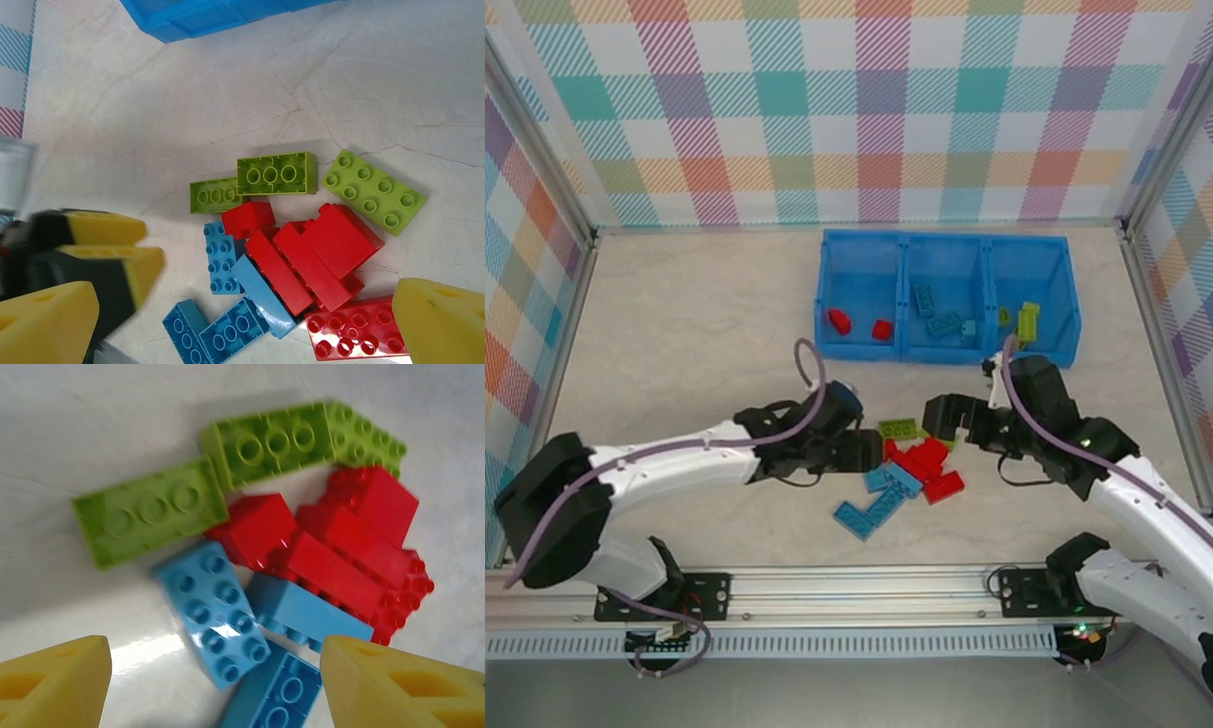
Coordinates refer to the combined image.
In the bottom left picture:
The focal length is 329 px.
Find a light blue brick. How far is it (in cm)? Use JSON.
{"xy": [213, 611], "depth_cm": 14.8}
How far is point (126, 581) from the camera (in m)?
0.150
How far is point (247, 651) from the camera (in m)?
0.153
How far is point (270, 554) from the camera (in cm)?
16.0
